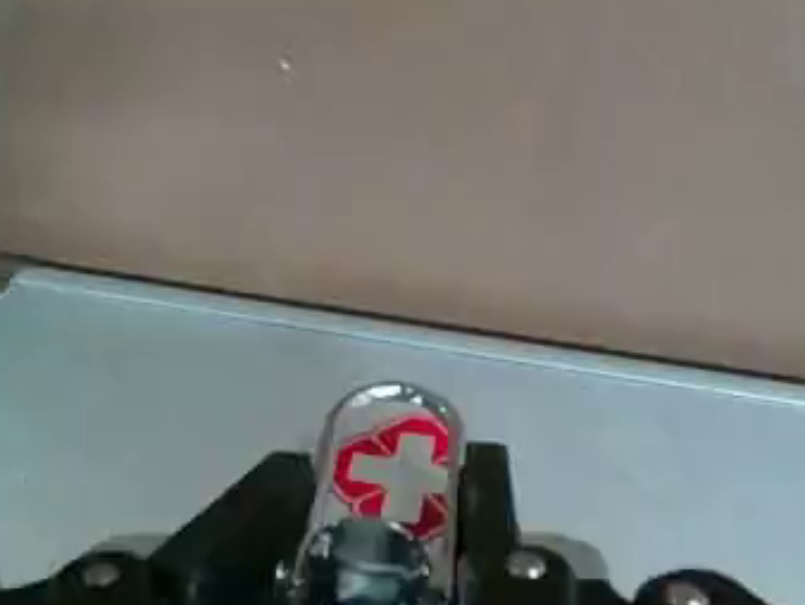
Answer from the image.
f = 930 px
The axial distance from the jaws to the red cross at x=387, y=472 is 0.014 m.
